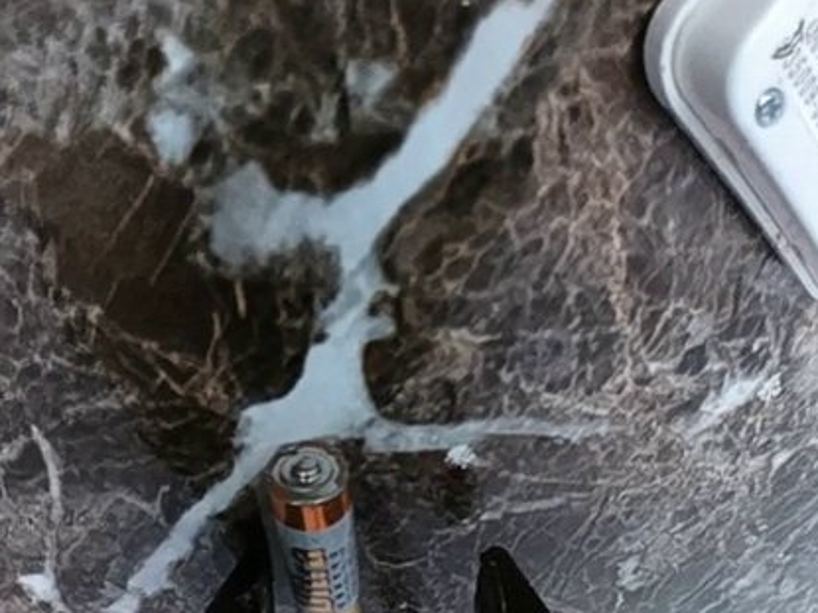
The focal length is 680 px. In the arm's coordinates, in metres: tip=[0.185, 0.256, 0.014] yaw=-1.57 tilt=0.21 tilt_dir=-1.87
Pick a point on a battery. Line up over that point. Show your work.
Battery: pixel (308, 489)
Going straight down, the gripper lands at: (369, 559)
Offset right in the image ≈ -0.009 m
Offset up in the image ≈ 0.028 m
Image right, in the arm's axes = (cos(yaw), sin(yaw)) = (cos(-1.57), sin(-1.57)) = (0.001, -1.000)
Image up, in the arm's axes = (-sin(yaw), cos(yaw)) = (1.000, 0.001)
Move = offset right × image right + offset up × image up = -0.009 × (0.001, -1.000) + 0.028 × (1.000, 0.001) = (0.028, 0.009) m
Target = tip + move = (0.185, 0.256) + (0.028, 0.009) = (0.213, 0.265) m
Length of the move = √(0.028² + 0.009²) = 0.029 m
Lined up to begin with (within 0.02 m)? 0.029 ≥ 0.02, so no
